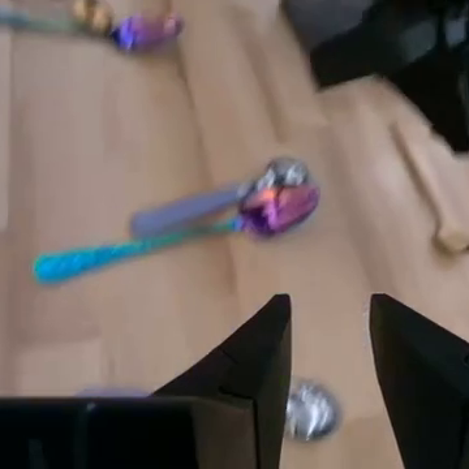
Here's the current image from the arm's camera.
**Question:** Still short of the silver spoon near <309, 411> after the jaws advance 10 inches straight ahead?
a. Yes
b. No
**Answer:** b. No

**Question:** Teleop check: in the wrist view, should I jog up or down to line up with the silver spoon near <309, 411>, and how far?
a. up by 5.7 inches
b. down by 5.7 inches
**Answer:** b. down by 5.7 inches

